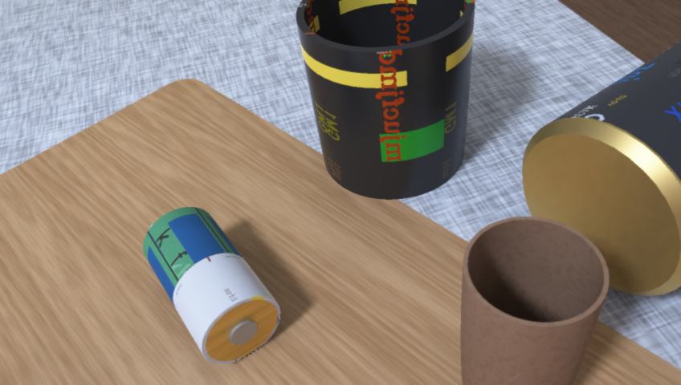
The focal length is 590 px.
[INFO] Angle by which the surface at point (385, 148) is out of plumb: 2°
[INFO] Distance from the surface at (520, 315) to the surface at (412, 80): 0.100 m
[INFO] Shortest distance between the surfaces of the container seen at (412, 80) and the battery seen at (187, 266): 0.064 m
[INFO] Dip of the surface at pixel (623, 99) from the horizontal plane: 18°
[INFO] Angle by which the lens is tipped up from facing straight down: 46°
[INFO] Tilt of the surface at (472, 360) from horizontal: 88°
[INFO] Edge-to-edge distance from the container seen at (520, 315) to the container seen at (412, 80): 0.080 m
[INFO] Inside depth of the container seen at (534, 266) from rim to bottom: 0.061 m
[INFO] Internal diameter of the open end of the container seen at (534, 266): 0.037 m
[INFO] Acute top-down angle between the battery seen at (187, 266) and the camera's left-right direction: 56°
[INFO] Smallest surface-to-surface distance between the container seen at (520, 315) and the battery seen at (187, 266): 0.069 m
